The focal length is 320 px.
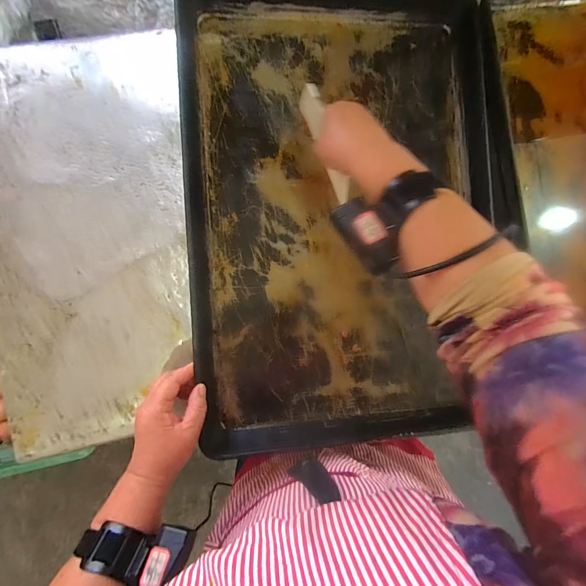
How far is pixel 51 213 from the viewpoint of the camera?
0.449 meters

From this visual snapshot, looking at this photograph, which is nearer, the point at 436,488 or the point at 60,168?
the point at 60,168

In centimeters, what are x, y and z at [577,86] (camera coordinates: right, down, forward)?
(44.3, -32.2, 45.3)

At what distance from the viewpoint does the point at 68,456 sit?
2.033ft

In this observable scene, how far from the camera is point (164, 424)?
1.202 feet

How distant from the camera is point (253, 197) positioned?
451 millimetres

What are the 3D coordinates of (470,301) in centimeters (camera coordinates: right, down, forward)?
(13.4, 0.6, 23.3)

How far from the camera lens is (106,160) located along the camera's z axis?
0.451 m

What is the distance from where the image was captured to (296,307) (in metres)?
0.459

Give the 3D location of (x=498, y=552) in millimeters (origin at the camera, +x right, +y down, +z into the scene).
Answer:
(111, 138, 171)

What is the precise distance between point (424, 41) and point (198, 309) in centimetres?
50.4

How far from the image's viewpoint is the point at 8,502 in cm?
120.2

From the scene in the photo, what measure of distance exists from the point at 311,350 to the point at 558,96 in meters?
0.544

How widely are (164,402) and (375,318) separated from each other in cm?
28.8

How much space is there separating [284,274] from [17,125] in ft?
1.304

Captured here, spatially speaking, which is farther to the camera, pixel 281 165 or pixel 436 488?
pixel 436 488

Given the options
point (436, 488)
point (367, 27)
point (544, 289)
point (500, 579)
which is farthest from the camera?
point (436, 488)

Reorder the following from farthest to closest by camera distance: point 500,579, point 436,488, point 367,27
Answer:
point 436,488, point 367,27, point 500,579

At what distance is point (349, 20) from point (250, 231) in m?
0.338

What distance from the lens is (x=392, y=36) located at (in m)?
0.452

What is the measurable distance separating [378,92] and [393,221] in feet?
0.960

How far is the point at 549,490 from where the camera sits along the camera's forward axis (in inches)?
6.26

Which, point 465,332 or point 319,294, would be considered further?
point 319,294
